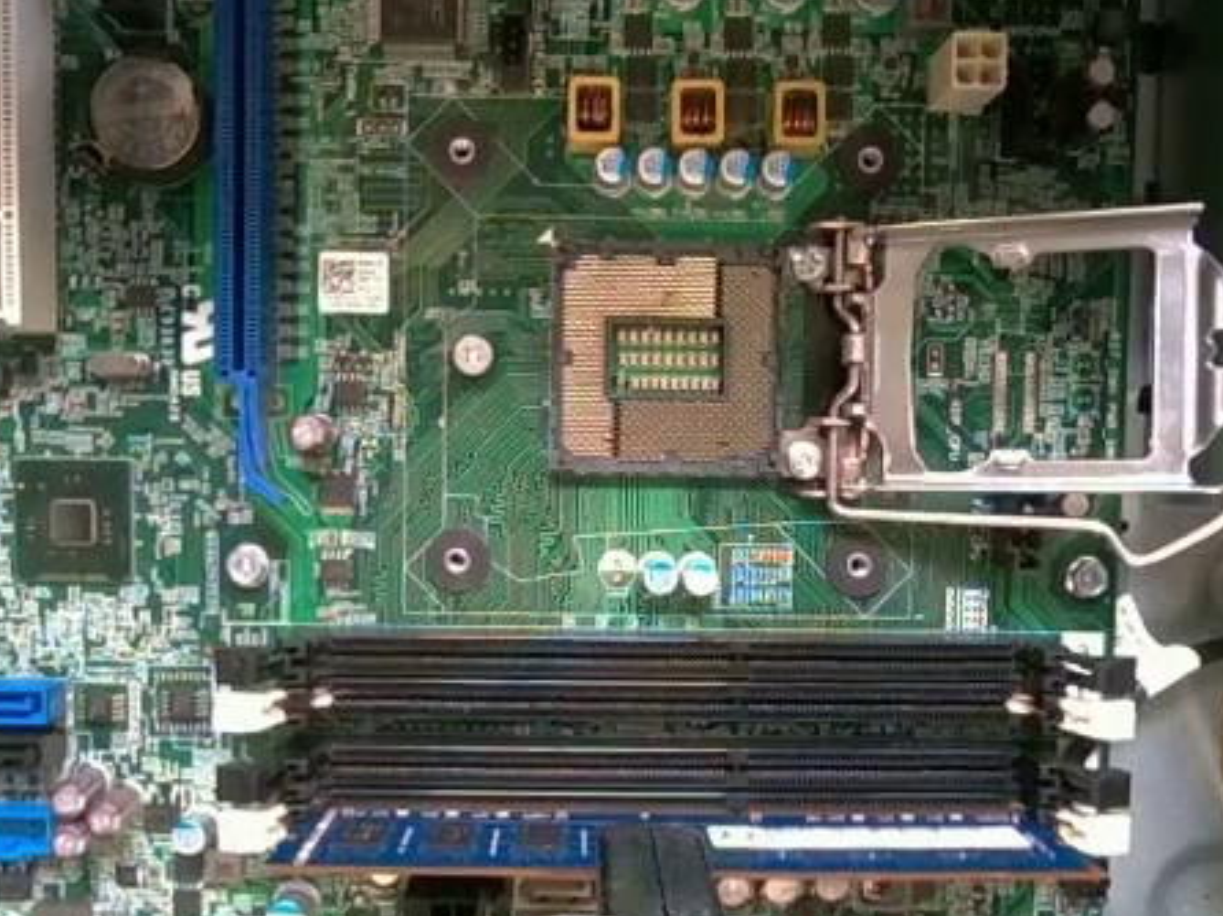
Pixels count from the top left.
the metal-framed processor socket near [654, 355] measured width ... 40 millimeters
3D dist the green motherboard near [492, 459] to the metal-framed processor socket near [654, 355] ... 35 millimeters
